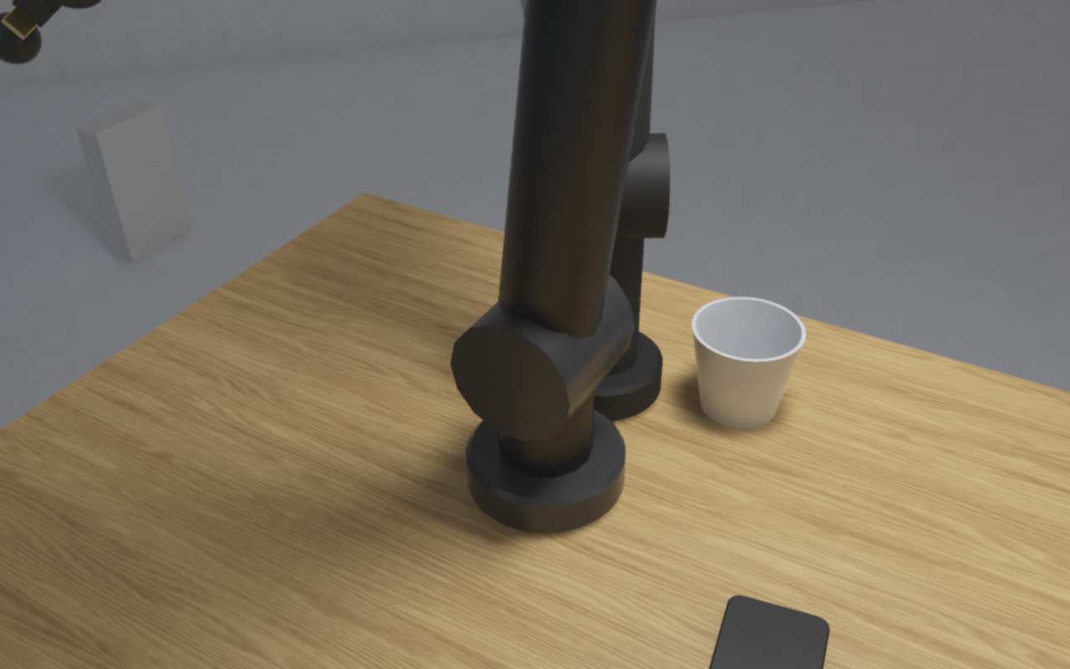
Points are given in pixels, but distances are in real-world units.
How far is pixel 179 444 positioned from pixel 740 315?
1.591 feet

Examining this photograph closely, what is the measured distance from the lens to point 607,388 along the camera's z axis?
2.741 feet

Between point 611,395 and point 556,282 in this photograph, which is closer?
point 556,282

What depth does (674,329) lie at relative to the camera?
37.94 inches

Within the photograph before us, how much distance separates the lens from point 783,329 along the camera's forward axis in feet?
2.787

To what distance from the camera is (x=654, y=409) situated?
867 millimetres

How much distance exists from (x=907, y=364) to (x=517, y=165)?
479 mm

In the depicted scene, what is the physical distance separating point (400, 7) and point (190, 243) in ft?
4.889

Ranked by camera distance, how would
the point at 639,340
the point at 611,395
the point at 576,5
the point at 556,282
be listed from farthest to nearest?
the point at 639,340
the point at 611,395
the point at 556,282
the point at 576,5

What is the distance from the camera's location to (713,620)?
684 mm

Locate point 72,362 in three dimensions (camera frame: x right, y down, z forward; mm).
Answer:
(-991, 60, 2158)

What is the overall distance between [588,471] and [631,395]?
0.107 metres

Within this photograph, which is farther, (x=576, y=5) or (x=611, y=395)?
(x=611, y=395)

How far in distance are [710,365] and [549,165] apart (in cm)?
28.5

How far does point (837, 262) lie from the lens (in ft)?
8.052

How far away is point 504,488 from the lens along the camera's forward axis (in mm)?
740

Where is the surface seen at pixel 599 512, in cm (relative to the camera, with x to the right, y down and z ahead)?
(4.8, 13.3, 75.4)

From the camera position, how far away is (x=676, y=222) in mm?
2623

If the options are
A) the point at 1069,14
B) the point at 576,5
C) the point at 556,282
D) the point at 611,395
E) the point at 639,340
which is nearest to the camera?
the point at 576,5

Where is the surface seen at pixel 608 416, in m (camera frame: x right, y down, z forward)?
(0.062, 0.069, 0.847)

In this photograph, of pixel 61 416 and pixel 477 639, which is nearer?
pixel 477 639

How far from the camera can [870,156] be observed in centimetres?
292.9

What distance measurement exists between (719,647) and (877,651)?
0.105 metres
